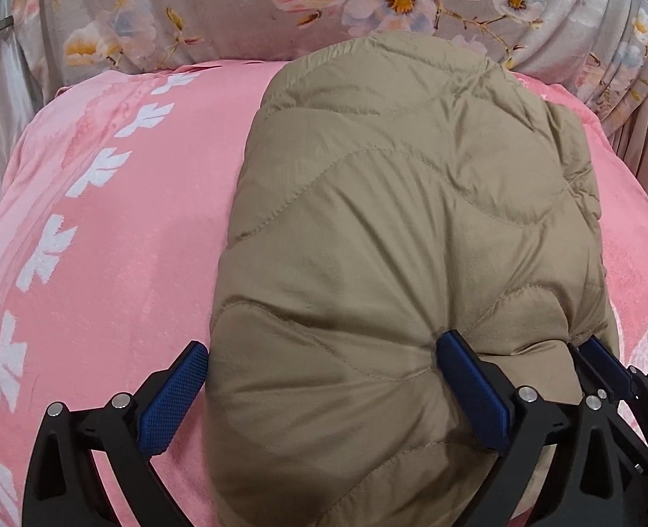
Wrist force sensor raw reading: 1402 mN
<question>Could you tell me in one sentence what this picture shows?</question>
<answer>Black gripper fingers with blue pads reach toward a puffy, quilted olive-tan item lying on pink fabric with white markings, with floral cloth behind it.</answer>
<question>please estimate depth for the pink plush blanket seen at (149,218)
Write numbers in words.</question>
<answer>Two hundred twenty-five millimetres.</answer>
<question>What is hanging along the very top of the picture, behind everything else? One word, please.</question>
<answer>Fabric</answer>
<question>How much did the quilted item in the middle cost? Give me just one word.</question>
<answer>Unknown</answer>
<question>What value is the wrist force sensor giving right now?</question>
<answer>It reads 1402 mN.</answer>
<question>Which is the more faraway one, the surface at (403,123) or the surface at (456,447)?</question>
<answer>The surface at (403,123).</answer>
